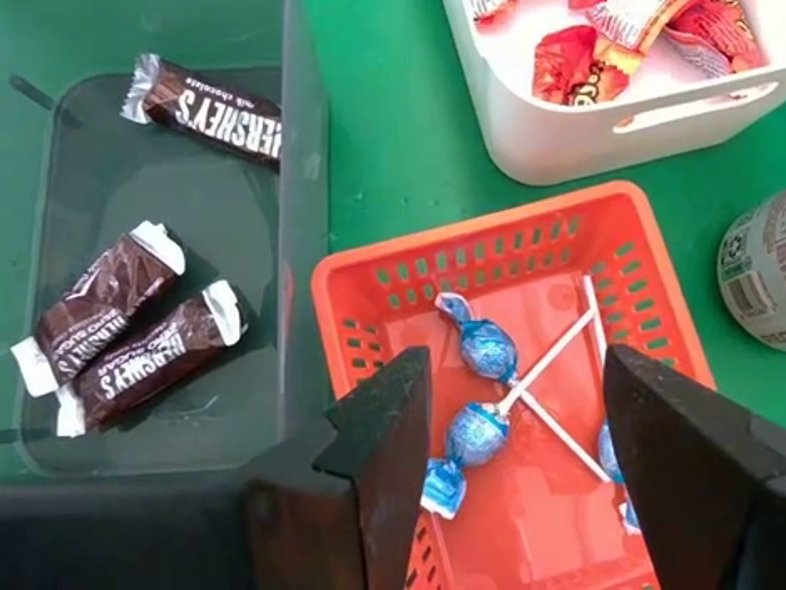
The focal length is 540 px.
Prompt: Compute the depth of the orange basket at (567, 274) in camera coordinates.
(A) 14 cm (B) 23 cm
Response: B

Prompt: left or right for the orange basket at (567, 274)
(A) left (B) right
Response: B

